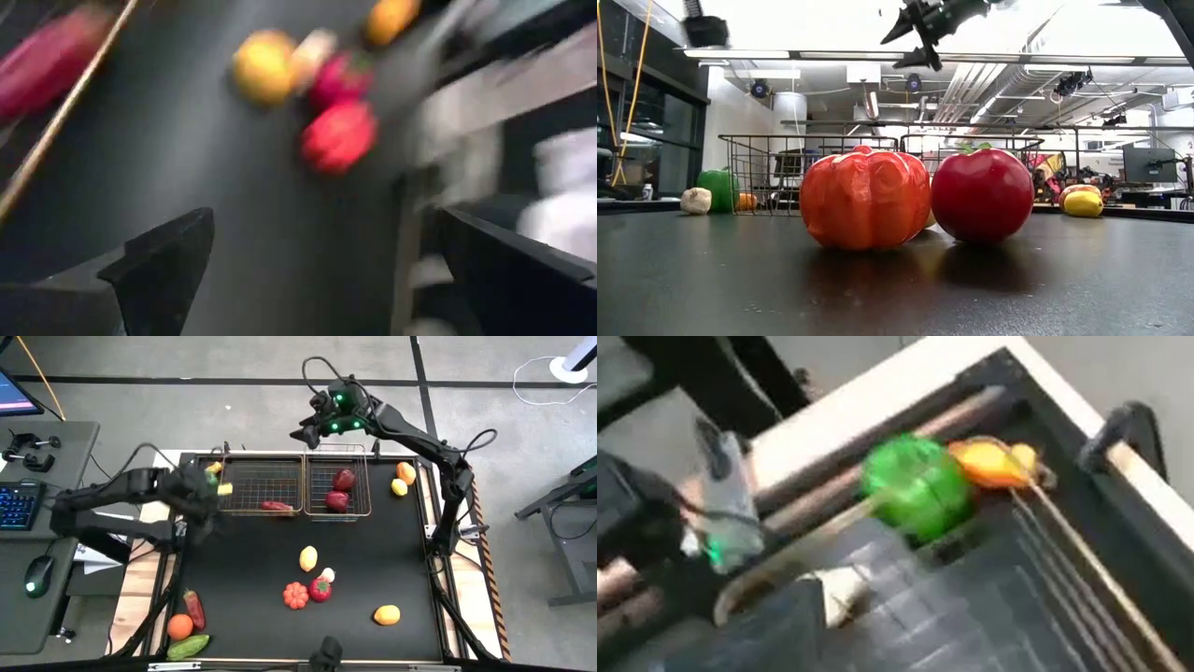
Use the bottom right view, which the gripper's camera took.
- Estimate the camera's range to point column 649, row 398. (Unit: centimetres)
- 86.8 cm
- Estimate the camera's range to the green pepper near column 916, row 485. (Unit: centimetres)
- 50.5 cm
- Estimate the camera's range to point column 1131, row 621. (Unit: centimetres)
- 43.7 cm
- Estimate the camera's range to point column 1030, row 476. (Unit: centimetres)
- 53.0 cm
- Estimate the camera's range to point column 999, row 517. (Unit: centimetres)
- 54.3 cm
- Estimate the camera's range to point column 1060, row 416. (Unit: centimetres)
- 56.0 cm
